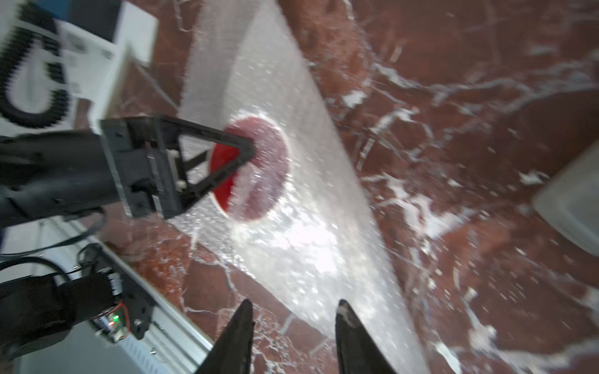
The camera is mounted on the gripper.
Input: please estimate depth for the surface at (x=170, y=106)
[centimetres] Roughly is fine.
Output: 33 cm, roughly.
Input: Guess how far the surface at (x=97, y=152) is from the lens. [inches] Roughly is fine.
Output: About 6 in from the camera.
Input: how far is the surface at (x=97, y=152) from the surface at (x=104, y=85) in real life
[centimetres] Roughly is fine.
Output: Around 4 cm.
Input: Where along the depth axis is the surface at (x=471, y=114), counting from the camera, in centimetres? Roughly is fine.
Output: The surface at (x=471, y=114) sits about 18 cm away.
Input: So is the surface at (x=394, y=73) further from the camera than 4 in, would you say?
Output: yes
